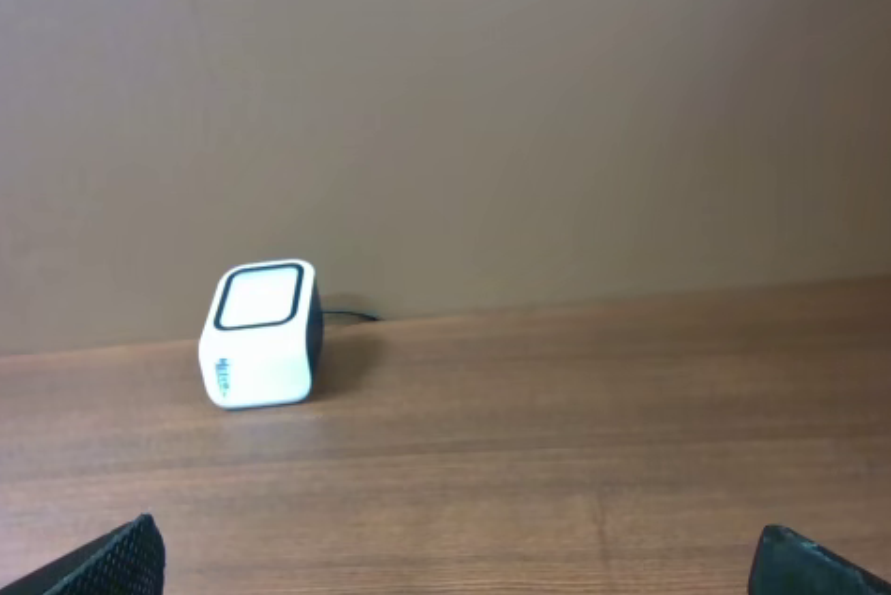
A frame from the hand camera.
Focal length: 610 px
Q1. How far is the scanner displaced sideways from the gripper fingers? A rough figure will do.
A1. Measured sideways from the fingers, the position of the scanner is 160 mm to the left.

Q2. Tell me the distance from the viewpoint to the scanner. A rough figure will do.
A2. The scanner has a depth from the camera of 494 mm.

